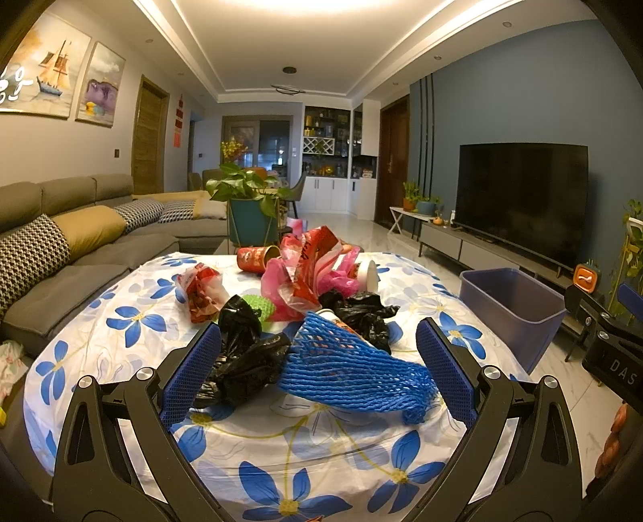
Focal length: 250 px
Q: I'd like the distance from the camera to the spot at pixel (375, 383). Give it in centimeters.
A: Close to 20.0 centimeters.
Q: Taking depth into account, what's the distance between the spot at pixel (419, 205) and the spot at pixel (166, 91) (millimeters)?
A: My estimate is 3781 millimeters.
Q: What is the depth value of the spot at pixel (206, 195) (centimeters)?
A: The spot at pixel (206, 195) sits about 215.1 centimeters away.
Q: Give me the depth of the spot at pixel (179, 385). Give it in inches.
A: Its depth is about 2.6 inches.
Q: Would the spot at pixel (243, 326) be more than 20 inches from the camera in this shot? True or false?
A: False.
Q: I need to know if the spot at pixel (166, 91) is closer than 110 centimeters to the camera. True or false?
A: False.
